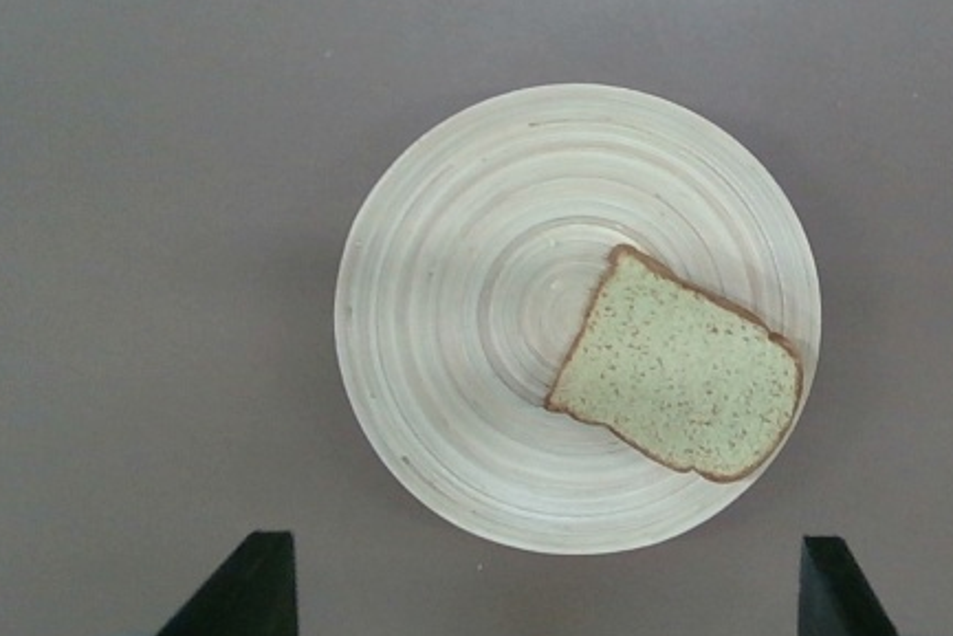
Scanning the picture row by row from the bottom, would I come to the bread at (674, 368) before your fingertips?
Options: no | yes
no
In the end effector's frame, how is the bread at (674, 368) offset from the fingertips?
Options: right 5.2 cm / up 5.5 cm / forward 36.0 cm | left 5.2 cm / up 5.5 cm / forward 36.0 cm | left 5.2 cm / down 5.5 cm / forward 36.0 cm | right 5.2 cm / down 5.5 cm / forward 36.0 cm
right 5.2 cm / down 5.5 cm / forward 36.0 cm
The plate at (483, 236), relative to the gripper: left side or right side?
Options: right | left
left
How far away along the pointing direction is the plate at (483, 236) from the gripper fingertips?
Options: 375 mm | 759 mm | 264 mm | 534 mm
375 mm
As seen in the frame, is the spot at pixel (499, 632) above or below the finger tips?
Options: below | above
below
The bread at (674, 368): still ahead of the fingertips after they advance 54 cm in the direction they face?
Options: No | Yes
No
